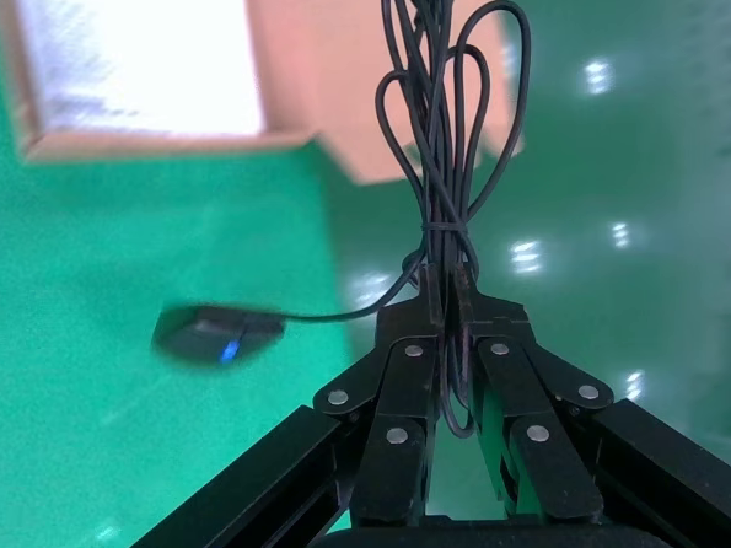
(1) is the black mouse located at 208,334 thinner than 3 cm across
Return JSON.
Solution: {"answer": false}
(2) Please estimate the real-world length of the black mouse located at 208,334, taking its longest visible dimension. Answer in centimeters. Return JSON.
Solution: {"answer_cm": 9.0}
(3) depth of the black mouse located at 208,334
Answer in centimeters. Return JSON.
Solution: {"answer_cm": 39.2}
